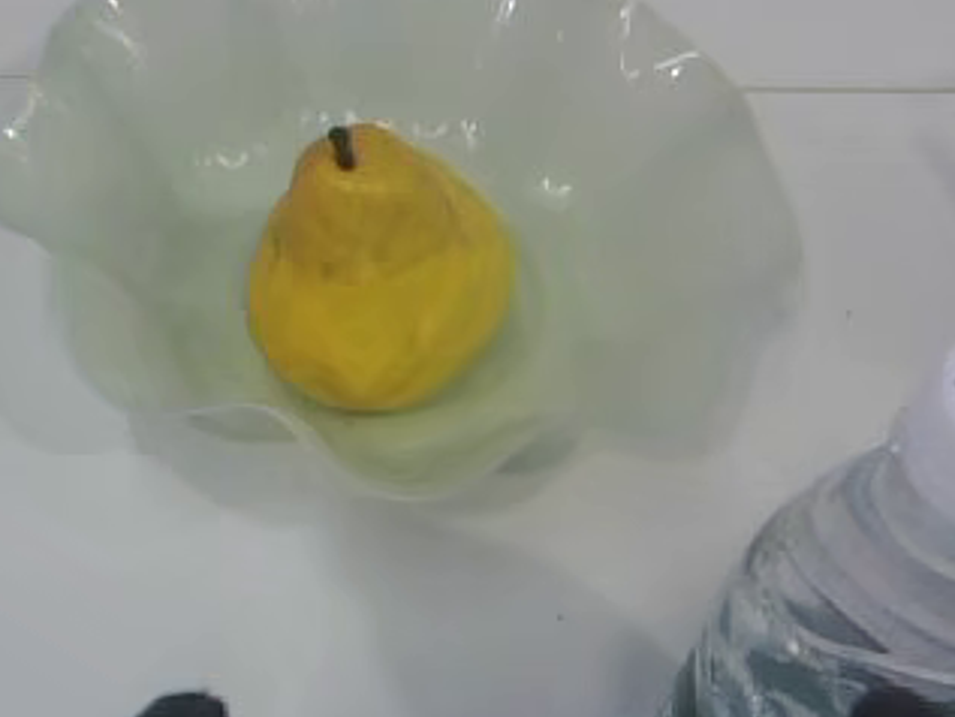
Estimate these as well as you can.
Query: If someone said the bottle located at (x=908, y=573) is nearer the camera than the yellow pear located at (x=384, y=260), would they be wrong or right?
a: wrong
b: right
Result: b
Query: If the bottle located at (x=908, y=573) is tapped gently on its right side as the camera sees it, so it shifts a bit, are the yellow pear located at (x=384, y=260) and the bottle located at (x=908, y=573) further apart or closer together afterwards?
a: closer together
b: further apart
Result: a
Query: If the bottle located at (x=908, y=573) were moved to the other side of the yellow pear located at (x=384, y=260), which way would it travel in the picture, right or left?
a: right
b: left
Result: b
Query: Suppose a depth sensor's output is colored so far things are bright and near things are dark. Which of the yellow pear located at (x=384, y=260) or the bottle located at (x=908, y=573) shows up brighter?
a: the yellow pear
b: the bottle
Result: a
